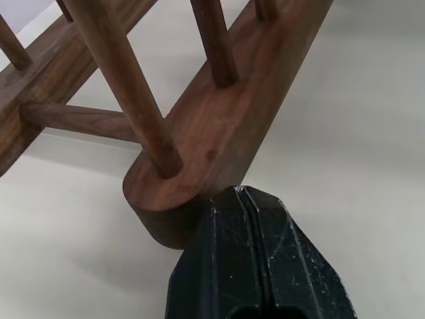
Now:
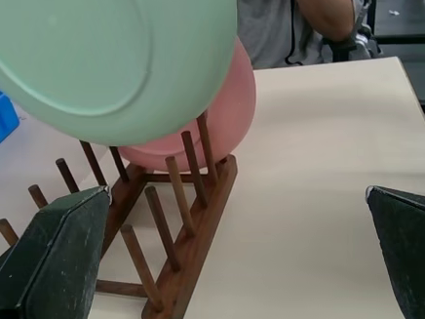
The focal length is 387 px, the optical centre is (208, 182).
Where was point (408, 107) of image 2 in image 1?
out of view
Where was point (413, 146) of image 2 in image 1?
out of view
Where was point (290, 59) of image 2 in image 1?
out of view
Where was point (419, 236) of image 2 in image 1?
on the gripper
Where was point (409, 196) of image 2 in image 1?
on the gripper
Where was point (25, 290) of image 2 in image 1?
on the gripper
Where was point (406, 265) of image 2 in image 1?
on the gripper
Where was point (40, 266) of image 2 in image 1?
on the gripper
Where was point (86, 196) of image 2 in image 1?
on the gripper
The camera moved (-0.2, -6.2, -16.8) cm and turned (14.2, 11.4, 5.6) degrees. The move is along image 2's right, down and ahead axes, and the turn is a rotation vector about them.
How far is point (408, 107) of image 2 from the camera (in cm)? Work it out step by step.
Match in image 1: out of view, so can't triangulate
Depth by eye ~ 47.1 cm
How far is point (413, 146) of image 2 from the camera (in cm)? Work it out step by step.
Match in image 1: out of view, so can't triangulate
Depth by eye ~ 40.5 cm
